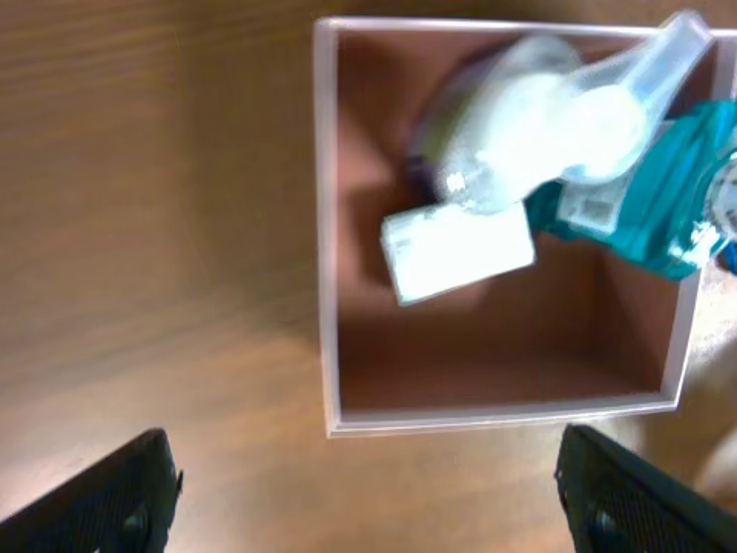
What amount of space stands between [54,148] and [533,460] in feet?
1.261

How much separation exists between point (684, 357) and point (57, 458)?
39.3 cm

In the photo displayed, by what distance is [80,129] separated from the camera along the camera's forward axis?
28.4 cm

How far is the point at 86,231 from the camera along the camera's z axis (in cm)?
29.9

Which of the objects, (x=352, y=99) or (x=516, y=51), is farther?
(x=352, y=99)

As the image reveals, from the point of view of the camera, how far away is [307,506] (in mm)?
366

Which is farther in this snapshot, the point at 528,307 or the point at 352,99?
the point at 528,307

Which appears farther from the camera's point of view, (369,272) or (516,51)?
(369,272)

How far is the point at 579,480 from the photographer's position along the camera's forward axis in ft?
0.285

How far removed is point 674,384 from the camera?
0.268 m

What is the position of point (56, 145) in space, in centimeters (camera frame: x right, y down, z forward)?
(-17.8, -7.5, 28.5)

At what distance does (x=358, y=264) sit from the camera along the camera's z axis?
1.049 feet

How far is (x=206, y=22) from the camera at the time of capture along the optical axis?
277 millimetres

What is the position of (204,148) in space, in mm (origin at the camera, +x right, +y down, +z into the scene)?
(-96, -75, 294)

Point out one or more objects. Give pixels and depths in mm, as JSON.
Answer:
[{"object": "container", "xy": [329, 309], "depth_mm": 243}, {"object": "teal bottle", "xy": [664, 201], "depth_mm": 204}, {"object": "pump bottle", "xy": [541, 129], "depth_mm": 157}, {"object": "packet", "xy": [459, 249], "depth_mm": 298}]

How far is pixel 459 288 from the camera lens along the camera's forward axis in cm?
33.2

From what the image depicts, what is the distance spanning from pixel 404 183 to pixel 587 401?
0.538ft

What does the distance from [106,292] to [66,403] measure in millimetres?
82
